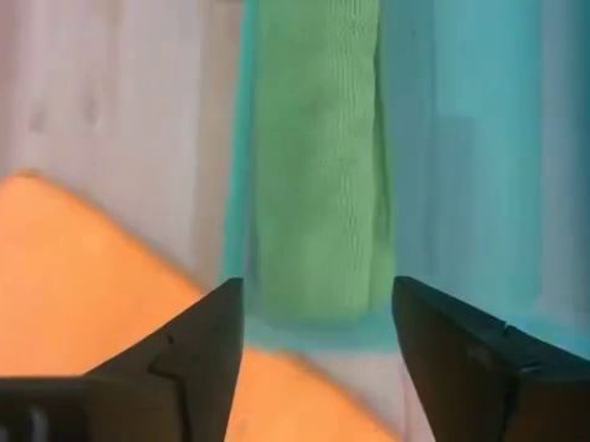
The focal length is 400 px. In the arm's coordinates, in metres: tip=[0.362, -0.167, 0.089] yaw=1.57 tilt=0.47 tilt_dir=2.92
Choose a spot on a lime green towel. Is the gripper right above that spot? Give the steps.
Lime green towel: pixel (316, 160)
Going straight down, the gripper lands at: (292, 282)
Offset right in the picture ≈ 0.011 m
Offset up in the picture ≈ 0.051 m
Picture right, in the arm's axes = (cos(yaw), sin(yaw)) = (cos(1.57), sin(1.57)) = (0.001, 1.000)
Picture up, in the arm's axes = (-sin(yaw), cos(yaw)) = (-1.000, 0.001)
Move = offset right × picture right + offset up × picture up = 0.011 × (0.001, 1.000) + 0.051 × (-1.000, 0.001) = (-0.051, 0.011) m
Target = tip + move = (0.362, -0.167) + (-0.051, 0.011) = (0.311, -0.156) m
Length of the move = √((-0.051)² + 0.011²) = 0.052 m
Lined up (within 0.02 m)? 0.052 ≥ 0.02, so no
